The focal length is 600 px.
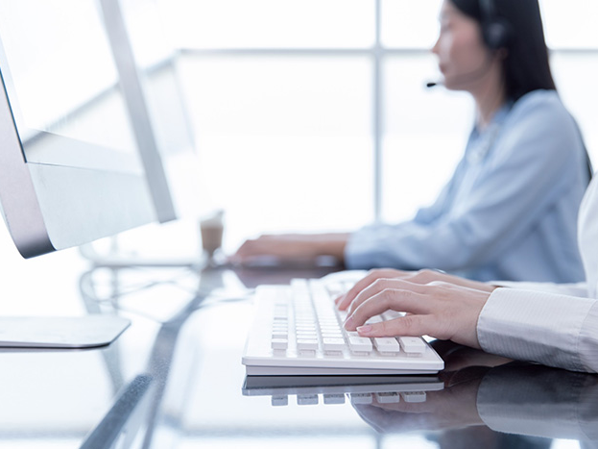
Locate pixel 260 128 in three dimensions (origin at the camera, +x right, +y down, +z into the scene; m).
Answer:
(-0.23, -0.57, 3.55)

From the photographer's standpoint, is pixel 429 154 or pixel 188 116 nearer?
pixel 188 116

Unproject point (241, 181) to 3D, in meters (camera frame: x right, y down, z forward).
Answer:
(-0.35, -0.26, 3.62)

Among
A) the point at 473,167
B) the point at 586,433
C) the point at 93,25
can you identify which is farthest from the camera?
the point at 473,167

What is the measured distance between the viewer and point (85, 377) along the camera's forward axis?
50 centimetres

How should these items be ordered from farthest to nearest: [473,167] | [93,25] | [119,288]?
1. [473,167]
2. [119,288]
3. [93,25]

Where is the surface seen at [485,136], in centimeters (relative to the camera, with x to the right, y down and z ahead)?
(45, -21, 147)

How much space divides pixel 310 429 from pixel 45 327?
0.38m

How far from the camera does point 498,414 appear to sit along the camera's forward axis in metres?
0.43

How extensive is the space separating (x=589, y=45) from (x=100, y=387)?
334cm

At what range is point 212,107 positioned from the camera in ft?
11.5

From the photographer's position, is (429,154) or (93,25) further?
(429,154)

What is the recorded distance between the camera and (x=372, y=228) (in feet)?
4.70

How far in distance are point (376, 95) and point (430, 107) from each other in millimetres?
627

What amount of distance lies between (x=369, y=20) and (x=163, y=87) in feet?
7.16

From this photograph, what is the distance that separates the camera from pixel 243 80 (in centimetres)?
339

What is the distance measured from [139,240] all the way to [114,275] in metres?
1.36

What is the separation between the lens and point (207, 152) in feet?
11.8

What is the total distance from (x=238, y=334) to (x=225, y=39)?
110 inches

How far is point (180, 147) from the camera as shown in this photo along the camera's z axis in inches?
49.4

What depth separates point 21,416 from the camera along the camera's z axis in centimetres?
41

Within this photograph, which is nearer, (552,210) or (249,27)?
(552,210)

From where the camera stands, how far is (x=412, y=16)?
10.5 ft
